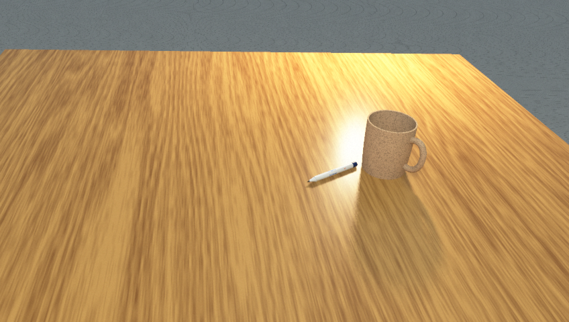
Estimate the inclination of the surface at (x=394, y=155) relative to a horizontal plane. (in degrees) Approximately 88°.
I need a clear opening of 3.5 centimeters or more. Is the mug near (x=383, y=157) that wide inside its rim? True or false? True.
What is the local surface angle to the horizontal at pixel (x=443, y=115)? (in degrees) Approximately 0°.
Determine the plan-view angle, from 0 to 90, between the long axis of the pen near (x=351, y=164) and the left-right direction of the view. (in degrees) Approximately 36°.
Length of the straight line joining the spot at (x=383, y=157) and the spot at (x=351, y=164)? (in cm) Approximately 5.9 centimeters.
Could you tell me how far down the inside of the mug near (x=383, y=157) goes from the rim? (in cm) Approximately 8.4 centimeters.
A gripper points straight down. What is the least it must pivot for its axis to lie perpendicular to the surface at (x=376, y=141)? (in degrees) Approximately 89°.
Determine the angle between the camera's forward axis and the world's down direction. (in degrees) Approximately 58°.
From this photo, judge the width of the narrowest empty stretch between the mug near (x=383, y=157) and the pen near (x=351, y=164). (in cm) Approximately 0.8 centimeters.
